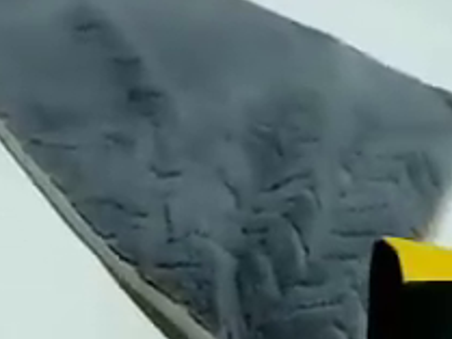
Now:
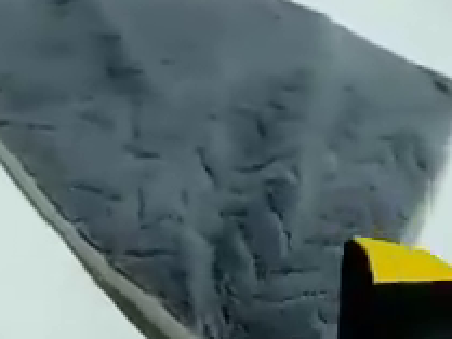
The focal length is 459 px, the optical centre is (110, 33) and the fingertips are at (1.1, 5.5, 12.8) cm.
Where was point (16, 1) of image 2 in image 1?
[41, 26]
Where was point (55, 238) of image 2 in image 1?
[85, 251]
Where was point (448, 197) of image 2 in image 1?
out of view
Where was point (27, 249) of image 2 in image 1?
[59, 260]
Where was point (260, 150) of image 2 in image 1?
[277, 170]
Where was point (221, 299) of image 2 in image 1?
[243, 308]
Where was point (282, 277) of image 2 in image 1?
[300, 289]
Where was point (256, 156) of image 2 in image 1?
[273, 176]
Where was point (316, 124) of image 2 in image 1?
[330, 144]
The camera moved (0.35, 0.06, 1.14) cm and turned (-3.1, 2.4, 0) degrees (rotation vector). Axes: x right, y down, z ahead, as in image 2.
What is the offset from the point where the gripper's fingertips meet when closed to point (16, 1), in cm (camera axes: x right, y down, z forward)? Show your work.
In image 1: (41, 26)
Lens distortion: small
With the camera's turn undone = (41, 26) rotated by (3.1, -2.4, 0) degrees = (21, 1)
Disparity in x = 21 - 16 = 5 px, too small to triangulate
Depth: about 32.4 cm
Right of the camera = (x - centre x) * depth / focal length = (16 - 110) * 32.4 / 459 = -6.6 cm
Down from the camera = (y - centre y) * depth / focal length = (1 - 33) * 32.4 / 459 = -2.3 cm
Offset = (right, down, depth) - fingertips = (-6.6, -2.3, 32.4) - (1.1, 5.5, 12.8) = (-7.7, -7.8, 19.6) cm
Is that point where the fingertips would close? no
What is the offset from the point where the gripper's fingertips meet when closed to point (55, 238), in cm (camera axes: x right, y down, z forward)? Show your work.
In image 1: (85, 251)
Lens distortion: too large to triangulate
Depth: about 15.6 cm
Right of the camera: about -2.0 cm
Down from the camera: about 7.6 cm
Offset = (right, down, depth) - fingertips = (-2.0, 7.6, 15.6) - (1.1, 5.5, 12.8) = (-3.1, 2.1, 2.8) cm
Is that point where the fingertips would close? no
